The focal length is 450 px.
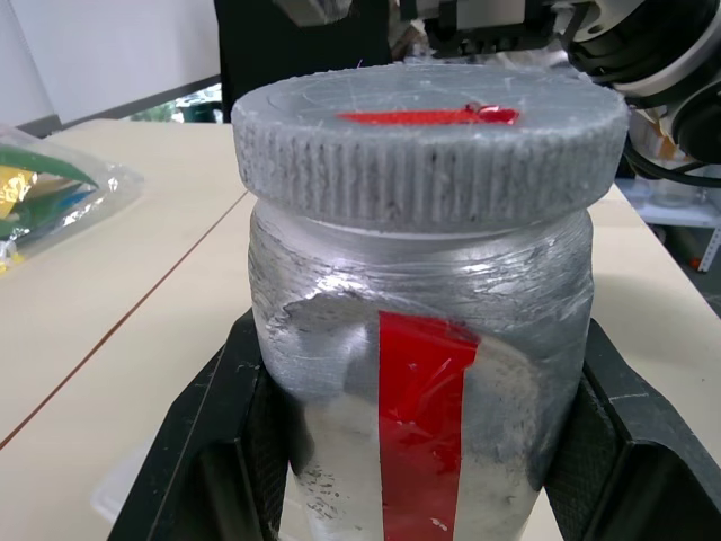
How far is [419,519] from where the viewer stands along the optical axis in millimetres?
69

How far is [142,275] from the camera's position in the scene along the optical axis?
295mm

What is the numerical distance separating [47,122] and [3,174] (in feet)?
1.410

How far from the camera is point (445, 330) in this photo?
0.054 metres

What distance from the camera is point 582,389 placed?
6.3 cm

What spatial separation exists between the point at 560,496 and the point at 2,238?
0.351 m

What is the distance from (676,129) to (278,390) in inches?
10.65

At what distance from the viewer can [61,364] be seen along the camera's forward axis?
0.225m

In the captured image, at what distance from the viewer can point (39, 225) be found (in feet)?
1.008

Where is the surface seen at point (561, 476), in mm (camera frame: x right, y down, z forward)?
(32, 32, 68)

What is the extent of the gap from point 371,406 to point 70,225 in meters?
0.353

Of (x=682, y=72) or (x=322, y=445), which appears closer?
(x=322, y=445)

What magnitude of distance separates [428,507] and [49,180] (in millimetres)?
370

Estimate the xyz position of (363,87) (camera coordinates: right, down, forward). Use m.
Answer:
(0.001, -0.029, 0.070)

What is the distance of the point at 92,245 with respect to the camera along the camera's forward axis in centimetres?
33.0

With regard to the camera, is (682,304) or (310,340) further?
(682,304)

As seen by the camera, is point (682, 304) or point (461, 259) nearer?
point (461, 259)

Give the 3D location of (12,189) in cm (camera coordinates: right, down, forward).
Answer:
(-24.4, -5.7, 30.7)

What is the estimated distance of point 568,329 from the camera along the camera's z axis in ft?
0.193

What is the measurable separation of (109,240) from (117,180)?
79 mm

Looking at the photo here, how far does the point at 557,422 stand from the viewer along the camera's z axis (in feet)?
0.210
